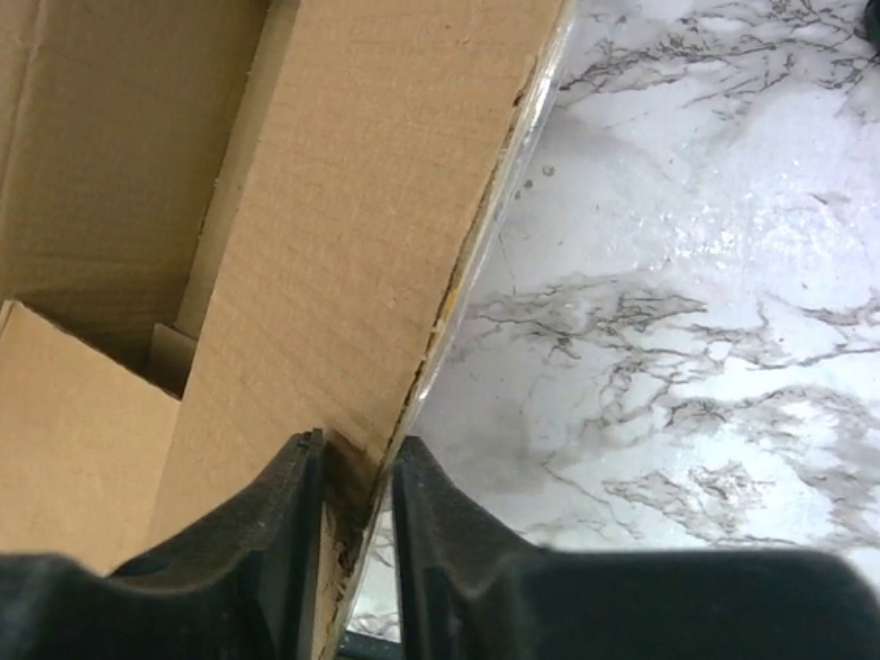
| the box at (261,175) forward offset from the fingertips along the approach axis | 0.093 metres |
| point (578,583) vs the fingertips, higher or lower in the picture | Lower |
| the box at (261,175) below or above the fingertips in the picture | Above |
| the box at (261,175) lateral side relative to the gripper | Left |
